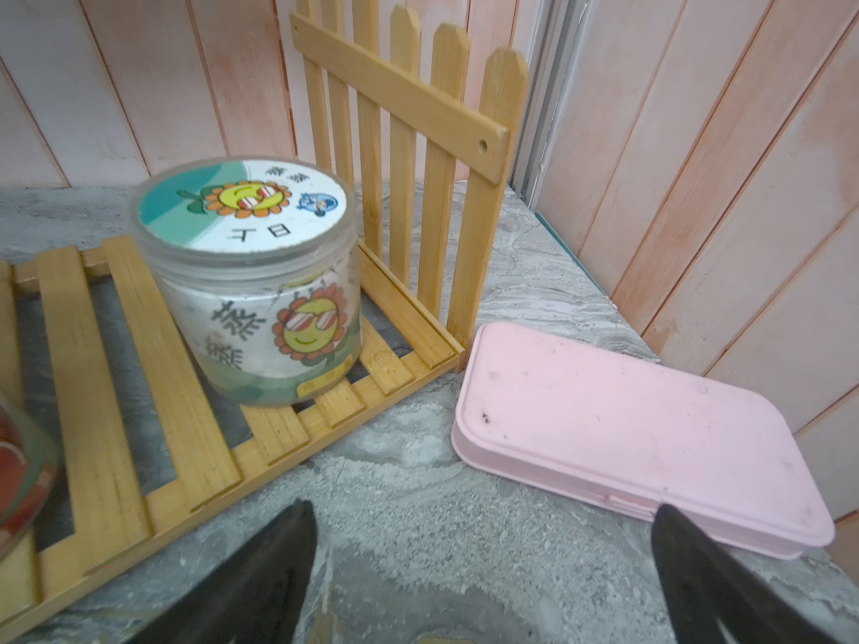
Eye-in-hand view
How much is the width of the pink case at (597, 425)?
Close to 93 mm.
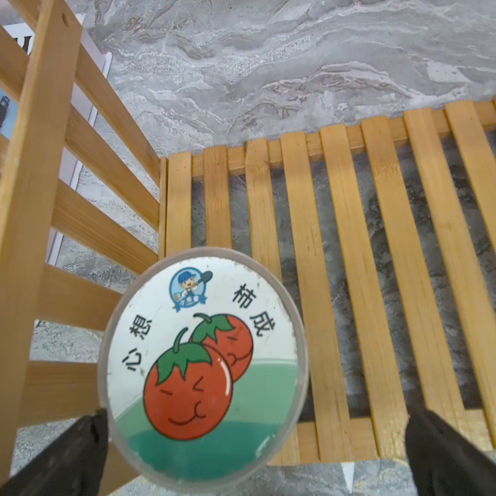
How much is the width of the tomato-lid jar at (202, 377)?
Close to 79 mm.
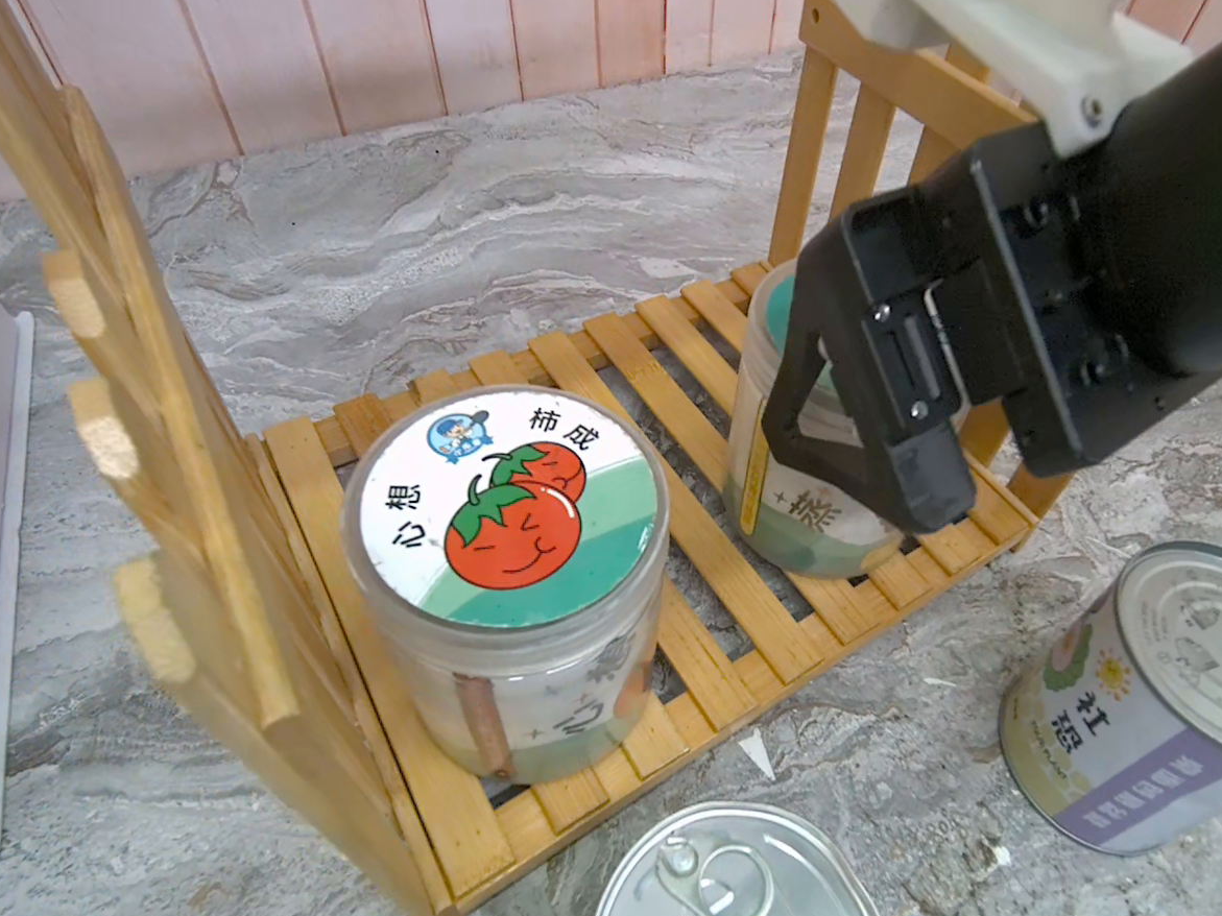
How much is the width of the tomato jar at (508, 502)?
Close to 75 mm.
